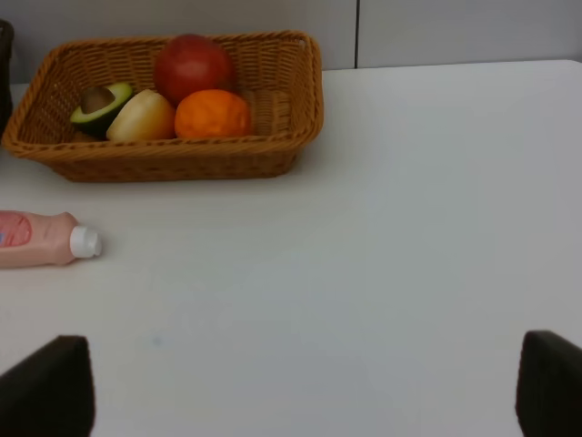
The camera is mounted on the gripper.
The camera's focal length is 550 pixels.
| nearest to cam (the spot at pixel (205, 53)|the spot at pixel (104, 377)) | the spot at pixel (104, 377) |
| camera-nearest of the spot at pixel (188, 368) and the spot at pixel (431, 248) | the spot at pixel (188, 368) |
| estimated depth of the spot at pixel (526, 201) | 49.2 centimetres |
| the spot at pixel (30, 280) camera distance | 46.3 centimetres |
